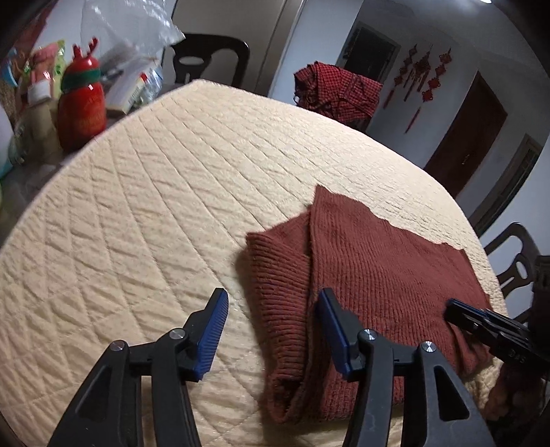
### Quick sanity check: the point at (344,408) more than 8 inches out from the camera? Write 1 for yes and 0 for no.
0

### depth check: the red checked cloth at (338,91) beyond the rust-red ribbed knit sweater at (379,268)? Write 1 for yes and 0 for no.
1

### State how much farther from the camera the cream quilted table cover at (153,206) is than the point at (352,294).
The front-to-back separation from the point at (352,294) back to the cream quilted table cover at (153,206) is 1 inch.

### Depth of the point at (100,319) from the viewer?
In this image, the depth of the point at (100,319) is roughly 3 inches.

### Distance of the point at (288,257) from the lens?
Measured from the camera, the point at (288,257) is 6 inches away.

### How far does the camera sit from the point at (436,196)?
Relative to the camera, the point at (436,196) sits at a depth of 18 inches.

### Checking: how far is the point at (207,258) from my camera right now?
In camera coordinates, the point at (207,258) has a depth of 6 inches.

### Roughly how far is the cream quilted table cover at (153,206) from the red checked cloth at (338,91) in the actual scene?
Between the cream quilted table cover at (153,206) and the red checked cloth at (338,91), the distance is 44 inches.

